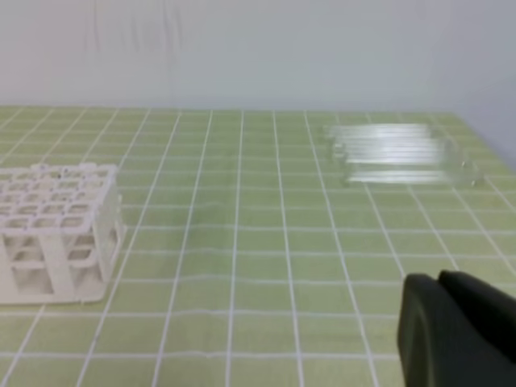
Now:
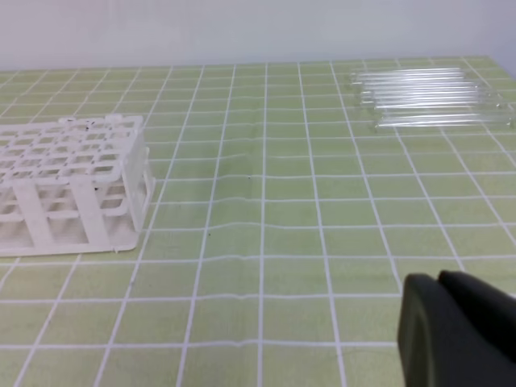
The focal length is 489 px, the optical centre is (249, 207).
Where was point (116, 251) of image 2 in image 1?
[82, 302]
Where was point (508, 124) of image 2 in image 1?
[472, 183]
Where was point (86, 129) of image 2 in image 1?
[59, 177]
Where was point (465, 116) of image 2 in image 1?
[432, 173]
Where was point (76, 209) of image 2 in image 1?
[42, 259]
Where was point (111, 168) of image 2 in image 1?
[81, 219]
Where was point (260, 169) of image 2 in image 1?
[232, 219]
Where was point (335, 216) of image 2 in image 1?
[305, 271]
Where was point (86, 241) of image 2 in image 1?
[51, 291]
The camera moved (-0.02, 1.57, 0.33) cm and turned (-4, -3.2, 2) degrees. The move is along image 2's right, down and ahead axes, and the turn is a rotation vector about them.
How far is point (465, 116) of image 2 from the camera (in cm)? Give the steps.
In image 1: (432, 173)
Lens distortion: small
Corrected for the turn = (432, 173) rotated by (4, 3.2, -2) degrees = (463, 130)
Shift in y = 130 - 116 = 14 px
Pixels from centre = 130 - 207 = -77 px
Depth = (focal length * move down - pixels from centre * move ahead) / shift = (489 * 1.57 - (-77) * 0.33) / 14 = (767.73 - (-25.41)) / 14 = 793.14 / 14 = 56.7 cm
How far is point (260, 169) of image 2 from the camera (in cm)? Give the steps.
In image 1: (232, 219)
Lens distortion: small
Corrected for the turn = (232, 219) rotated by (4, 3.2, -2) degrees = (259, 185)
Shift in y = 185 - 169 = 16 px
Pixels from centre = 185 - 207 = -22 px
Depth = (focal length * move down - pixels from centre * move ahead) / shift = (489 * 1.57 - (-22) * 0.33) / 16 = (767.73 - (-7.26)) / 16 = 774.99 / 16 = 48.4 cm
